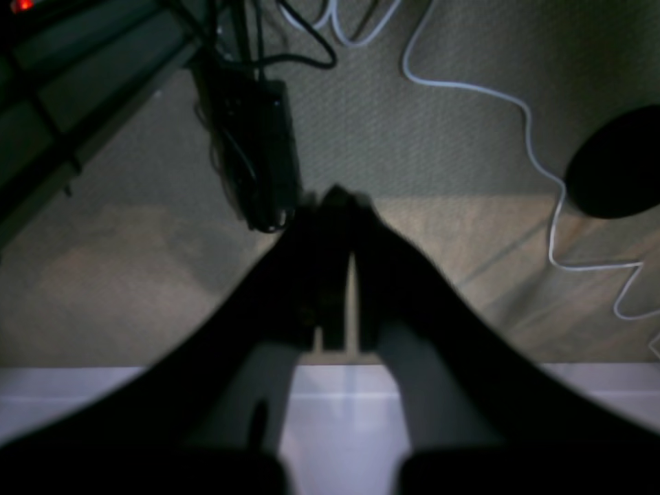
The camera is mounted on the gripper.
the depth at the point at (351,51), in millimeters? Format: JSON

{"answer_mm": 423}

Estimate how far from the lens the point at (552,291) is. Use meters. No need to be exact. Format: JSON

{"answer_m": 0.68}

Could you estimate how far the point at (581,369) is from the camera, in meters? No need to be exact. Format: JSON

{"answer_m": 0.80}

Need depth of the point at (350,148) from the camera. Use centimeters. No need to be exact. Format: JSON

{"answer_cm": 50}

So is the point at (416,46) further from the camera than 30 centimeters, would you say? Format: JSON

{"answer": true}

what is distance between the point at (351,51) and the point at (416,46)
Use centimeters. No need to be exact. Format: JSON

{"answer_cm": 7}

